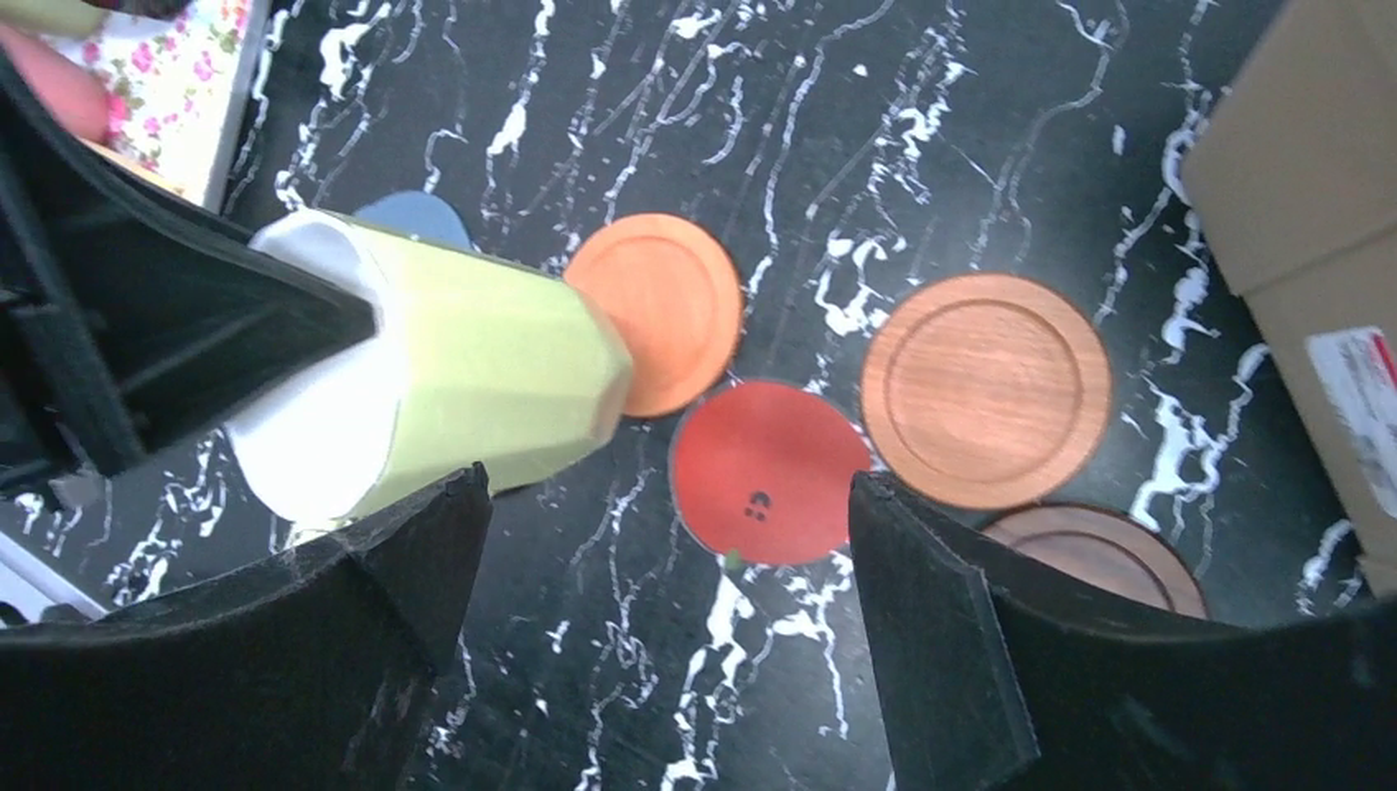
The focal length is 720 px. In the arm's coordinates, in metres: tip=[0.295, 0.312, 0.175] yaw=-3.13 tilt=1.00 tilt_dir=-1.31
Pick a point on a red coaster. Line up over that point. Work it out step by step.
Red coaster: at (768, 454)
Spot straight below the gripper: (813, 472)
Error right in the image: about -0.019 m
Error up in the image: about 0.007 m
Image right, in the arm's axes = (cos(yaw), sin(yaw)) = (cos(-3.13), sin(-3.13)) = (-1.000, -0.012)
Image up, in the arm's axes = (-sin(yaw), cos(yaw)) = (0.012, -1.000)
Move = error right * image right + error up * image up = -0.019 * (-1.000, -0.012) + 0.007 * (0.012, -1.000) = (0.019, -0.007) m
New position = tip + move = (0.295, 0.312) + (0.019, -0.007) = (0.314, 0.305) m
Distance to move = sqrt(0.019^2 + (-0.007)^2) = 0.02025 m
Lined up already (within 0.02 m)? 0.02025 >= 0.02, so no
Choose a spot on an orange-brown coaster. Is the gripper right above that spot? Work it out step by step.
Orange-brown coaster: at (987, 371)
Spot straight below the gripper: (813, 472)
Error right in the image: about 0.068 m
Error up in the image: about 0.037 m
Image right, in the arm's axes = (cos(yaw), sin(yaw)) = (cos(-3.13), sin(-3.13)) = (-1.000, -0.012)
Image up, in the arm's axes = (-sin(yaw), cos(yaw)) = (0.012, -1.000)
Move = error right * image right + error up * image up = 0.068 * (-1.000, -0.012) + 0.037 * (0.012, -1.000) = (-0.068, -0.038) m
New position = tip + move = (0.295, 0.312) + (-0.068, -0.038) = (0.227, 0.274) m
Distance to move = sqrt((-0.068)^2 + (-0.038)^2) = 0.078 m
Lined up (within 0.02 m)? 0.078 >= 0.02, so no
